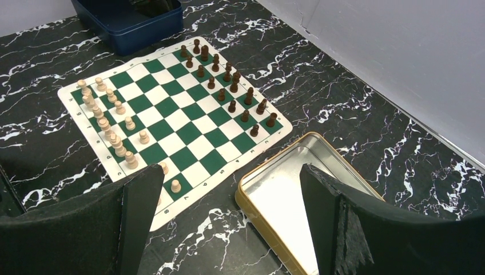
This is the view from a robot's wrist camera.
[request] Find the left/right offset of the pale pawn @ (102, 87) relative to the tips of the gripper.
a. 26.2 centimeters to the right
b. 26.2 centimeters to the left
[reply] b.
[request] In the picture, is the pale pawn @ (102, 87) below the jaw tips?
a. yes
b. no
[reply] b.
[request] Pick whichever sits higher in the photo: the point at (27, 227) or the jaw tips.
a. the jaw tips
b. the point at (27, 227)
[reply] a.
